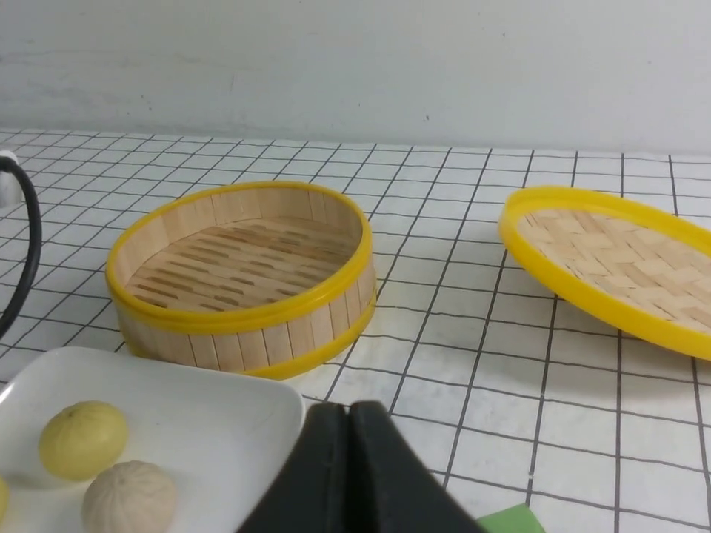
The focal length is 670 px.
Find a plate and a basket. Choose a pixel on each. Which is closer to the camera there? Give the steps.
Plate: at (216, 420), depth ≈ 45.8 cm
Basket: at (242, 275), depth ≈ 57.0 cm
Compare the depths: 45.8 < 57.0
Answer: plate
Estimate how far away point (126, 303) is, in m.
0.495
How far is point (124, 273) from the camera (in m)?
0.554
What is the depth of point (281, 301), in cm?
46.5
